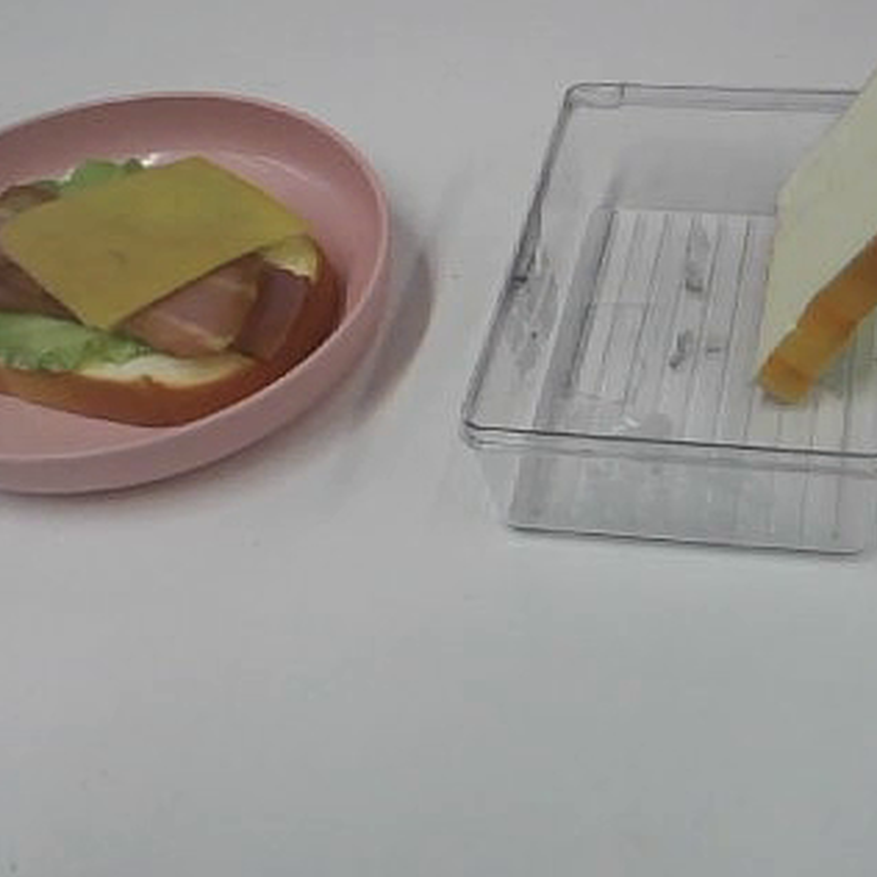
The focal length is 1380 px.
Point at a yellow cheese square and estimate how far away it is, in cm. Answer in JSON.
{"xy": [131, 240], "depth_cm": 49.5}
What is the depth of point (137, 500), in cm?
46.7
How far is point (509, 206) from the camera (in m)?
0.558
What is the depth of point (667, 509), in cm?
43.0
